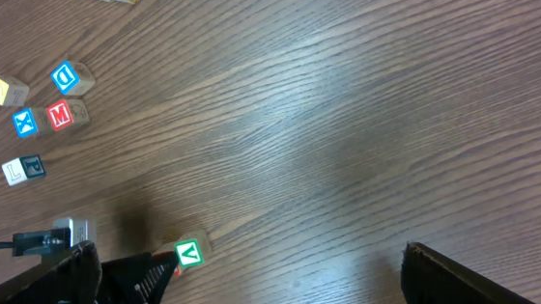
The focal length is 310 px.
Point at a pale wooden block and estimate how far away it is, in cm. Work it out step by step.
Pixel: (24, 169)
Edge pixels: (20, 157), (26, 179)
Size in pixels = √((26 − 20)² + (179 − 157)²) = 23 px
Actual size ≈ 2.9 cm
Distance = focal length × actual size ÷ size in pixels = 310 × 2.9 ÷ 23 = 39.1 cm
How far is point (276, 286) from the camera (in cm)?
36.8
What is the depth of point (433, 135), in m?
0.32
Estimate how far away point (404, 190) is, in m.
0.33
